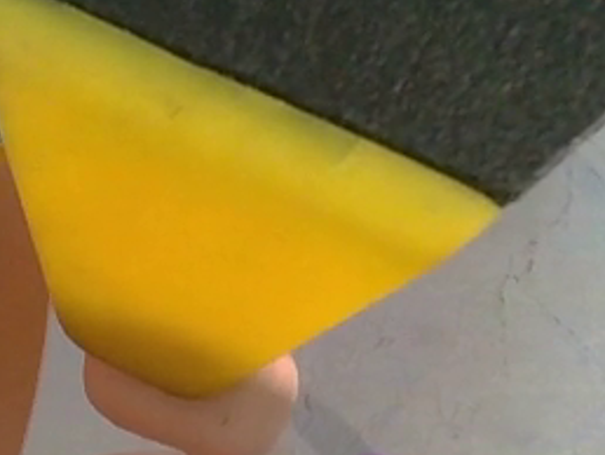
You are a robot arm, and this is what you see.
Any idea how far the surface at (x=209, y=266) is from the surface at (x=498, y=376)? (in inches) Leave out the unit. 13.5
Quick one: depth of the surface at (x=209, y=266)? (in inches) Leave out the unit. 2.5
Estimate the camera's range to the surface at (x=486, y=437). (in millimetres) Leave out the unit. 360
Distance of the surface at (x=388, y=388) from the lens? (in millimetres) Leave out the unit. 381
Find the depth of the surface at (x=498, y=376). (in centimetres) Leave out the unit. 39.0
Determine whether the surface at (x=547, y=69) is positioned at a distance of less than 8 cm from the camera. yes
